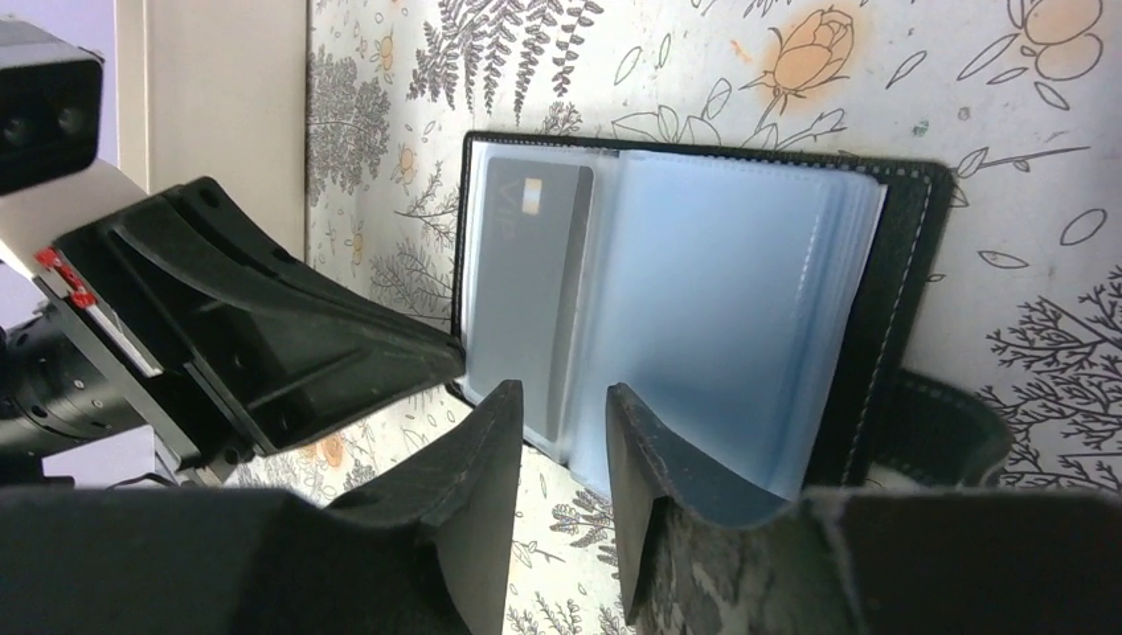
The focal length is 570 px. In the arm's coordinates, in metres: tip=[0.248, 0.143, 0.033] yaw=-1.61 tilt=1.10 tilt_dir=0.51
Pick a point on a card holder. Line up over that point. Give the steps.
Card holder: at (527, 340)
Spot straight below the gripper: (636, 384)
Offset right in the picture: about -0.039 m
Offset up in the picture: about 0.011 m
Picture right, in the arm's axes = (cos(yaw), sin(yaw)) = (cos(-1.61), sin(-1.61)) = (-0.039, -0.999)
Picture up, in the arm's axes = (-sin(yaw), cos(yaw)) = (0.999, -0.039)
Move = offset right * picture right + offset up * picture up = -0.039 * (-0.039, -0.999) + 0.011 * (0.999, -0.039) = (0.013, 0.039) m
Goal = tip + move = (0.248, 0.143) + (0.013, 0.039) = (0.261, 0.182) m
Length of the move = sqrt(0.013^2 + 0.039^2) = 0.041 m
Lined up before moving (within 0.02 m)? 0.041 >= 0.02, so no
